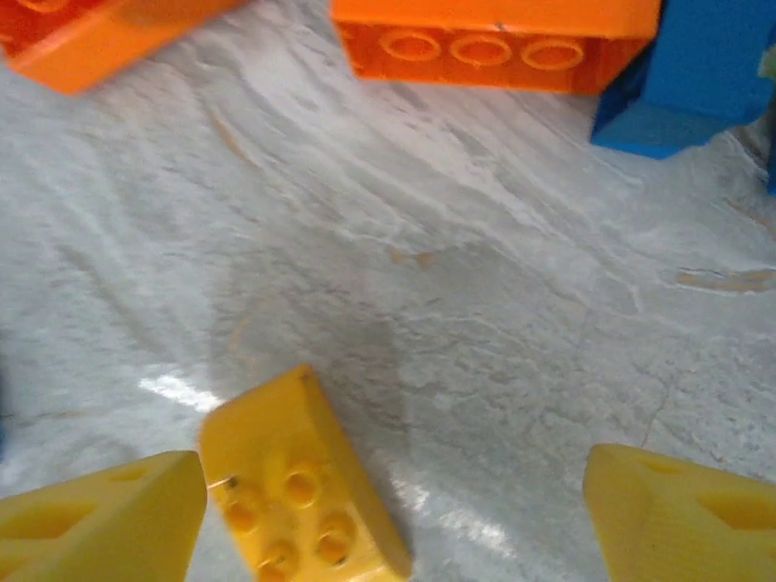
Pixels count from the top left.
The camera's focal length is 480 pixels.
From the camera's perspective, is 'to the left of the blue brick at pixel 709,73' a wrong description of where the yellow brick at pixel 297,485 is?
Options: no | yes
no
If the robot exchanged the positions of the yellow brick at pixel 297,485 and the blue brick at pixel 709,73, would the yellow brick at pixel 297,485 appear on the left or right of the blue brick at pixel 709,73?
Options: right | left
right
